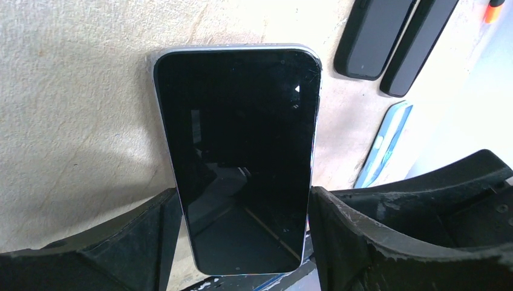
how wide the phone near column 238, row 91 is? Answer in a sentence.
From the image, the width of the phone near column 238, row 91 is estimated at 0.070 meters.
